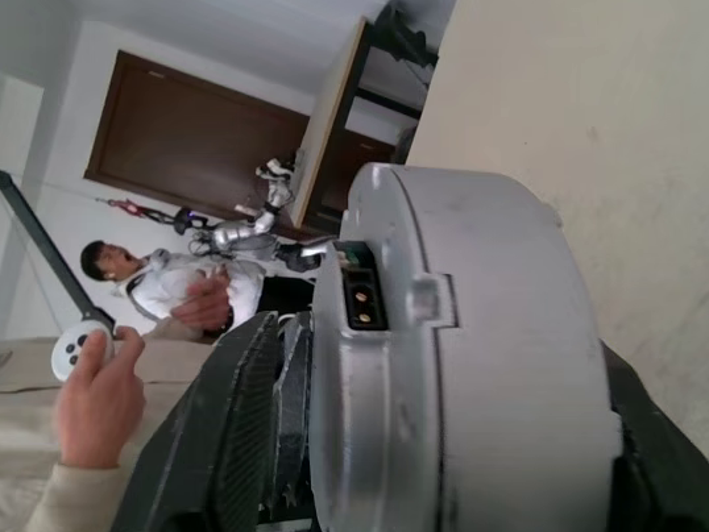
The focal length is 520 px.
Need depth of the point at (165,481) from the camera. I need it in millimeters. About 64 mm from the camera.
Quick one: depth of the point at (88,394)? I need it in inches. Looks like 18.8 in.
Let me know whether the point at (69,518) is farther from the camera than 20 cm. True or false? true
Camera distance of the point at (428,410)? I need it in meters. About 0.064 m from the camera.
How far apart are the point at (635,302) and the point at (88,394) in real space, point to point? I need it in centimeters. approx 45.9 cm
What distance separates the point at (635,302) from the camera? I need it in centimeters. Maybe 21.0 cm.
